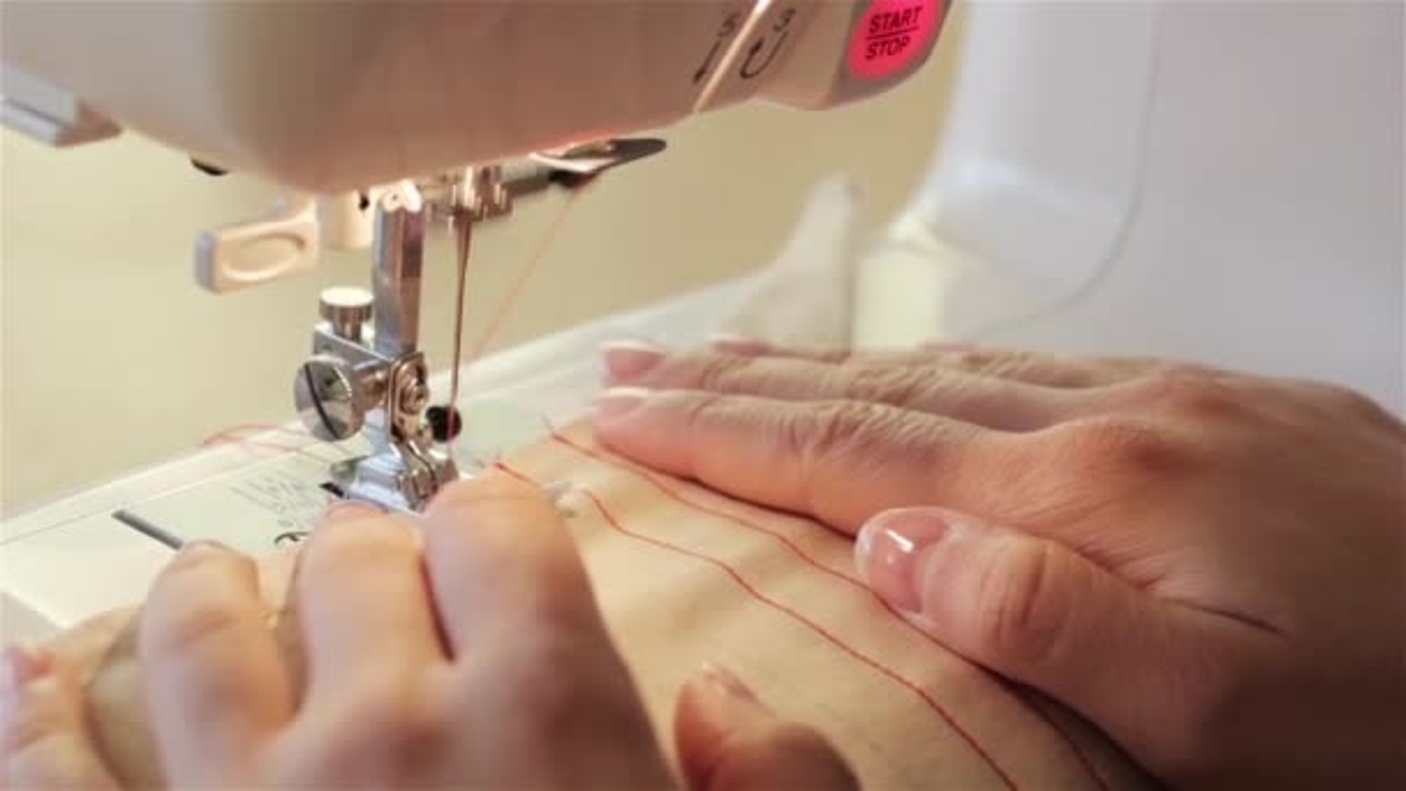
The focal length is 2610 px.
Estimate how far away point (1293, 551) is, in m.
0.362
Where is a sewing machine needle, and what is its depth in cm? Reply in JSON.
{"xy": [459, 322], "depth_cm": 37.2}
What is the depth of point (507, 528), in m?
0.301
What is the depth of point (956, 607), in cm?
34.4
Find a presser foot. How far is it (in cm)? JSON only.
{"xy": [396, 477], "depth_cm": 36.6}
